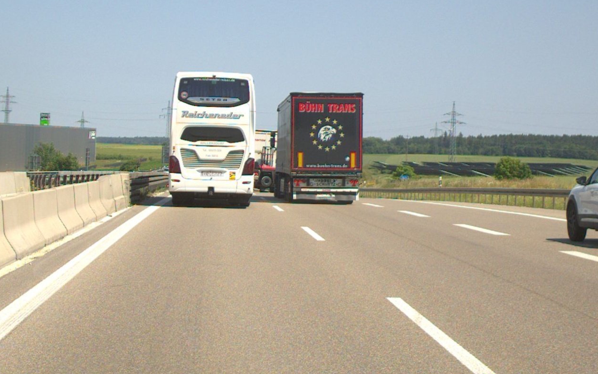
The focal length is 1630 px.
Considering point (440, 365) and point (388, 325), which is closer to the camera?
point (440, 365)

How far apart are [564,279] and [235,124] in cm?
2734

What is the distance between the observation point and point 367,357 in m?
12.1

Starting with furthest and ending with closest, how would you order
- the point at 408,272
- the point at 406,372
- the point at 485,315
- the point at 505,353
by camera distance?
1. the point at 408,272
2. the point at 485,315
3. the point at 505,353
4. the point at 406,372

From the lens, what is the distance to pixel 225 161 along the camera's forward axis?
1837 inches

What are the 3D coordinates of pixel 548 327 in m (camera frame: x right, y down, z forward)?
(2.20, 1.24, 14.48)

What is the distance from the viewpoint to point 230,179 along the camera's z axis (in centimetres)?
4663

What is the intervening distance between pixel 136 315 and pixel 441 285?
16.8ft

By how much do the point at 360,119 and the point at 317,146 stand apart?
68.4 inches

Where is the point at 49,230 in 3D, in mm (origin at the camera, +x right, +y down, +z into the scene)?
(-3922, 684, 25490)

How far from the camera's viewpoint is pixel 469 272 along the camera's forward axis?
20939 mm

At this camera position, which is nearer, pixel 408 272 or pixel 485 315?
pixel 485 315

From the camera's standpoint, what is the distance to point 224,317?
49.0 feet

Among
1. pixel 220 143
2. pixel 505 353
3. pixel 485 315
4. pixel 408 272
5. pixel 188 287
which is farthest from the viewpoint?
pixel 220 143

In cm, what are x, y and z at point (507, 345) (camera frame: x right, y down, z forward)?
(166, 125, 1303)

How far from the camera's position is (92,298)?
16596mm

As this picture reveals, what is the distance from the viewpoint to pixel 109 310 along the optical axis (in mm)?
15346

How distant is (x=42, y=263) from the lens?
2156 cm

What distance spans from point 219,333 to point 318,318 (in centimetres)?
164

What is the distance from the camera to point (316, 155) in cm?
5688

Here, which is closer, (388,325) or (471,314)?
(388,325)

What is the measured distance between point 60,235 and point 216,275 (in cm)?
696

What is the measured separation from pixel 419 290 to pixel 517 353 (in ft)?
18.4
